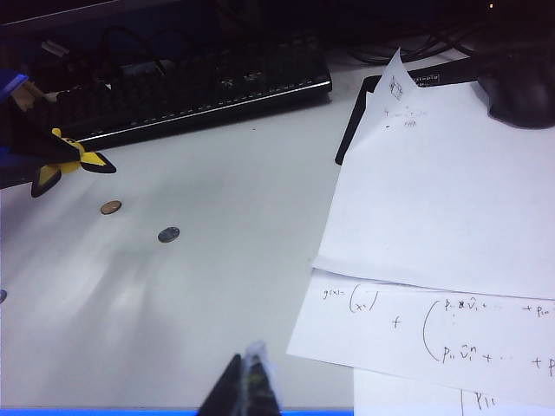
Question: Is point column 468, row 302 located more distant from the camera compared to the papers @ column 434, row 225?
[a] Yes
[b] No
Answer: b

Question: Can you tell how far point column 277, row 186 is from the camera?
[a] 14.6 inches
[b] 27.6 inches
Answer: a

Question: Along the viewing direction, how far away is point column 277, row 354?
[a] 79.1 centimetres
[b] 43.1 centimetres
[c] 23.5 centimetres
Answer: c

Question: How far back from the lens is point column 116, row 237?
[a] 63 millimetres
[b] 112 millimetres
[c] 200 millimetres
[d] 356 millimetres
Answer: d

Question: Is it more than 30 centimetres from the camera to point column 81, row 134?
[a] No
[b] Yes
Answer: b

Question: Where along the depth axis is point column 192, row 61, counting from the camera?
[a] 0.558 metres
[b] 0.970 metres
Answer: a

